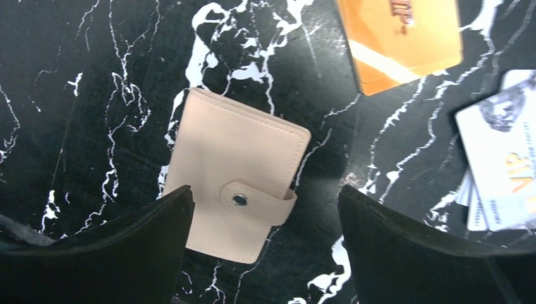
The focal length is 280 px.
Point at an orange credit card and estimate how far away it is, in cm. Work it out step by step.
Position in the image: (402, 31)
Endpoints: (349, 48), (458, 21)
Span in pixels = √((458 - 349)² + (48 - 21)²) = 112 px
Actual span ≈ 5.6 cm
Depth = focal length · actual span / span in pixels = 280 · 5.6 / 112 = 14.0 cm
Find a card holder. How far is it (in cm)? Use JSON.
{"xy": [239, 151], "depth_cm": 16.3}
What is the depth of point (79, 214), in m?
0.210
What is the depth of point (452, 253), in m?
0.059
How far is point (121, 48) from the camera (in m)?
0.168
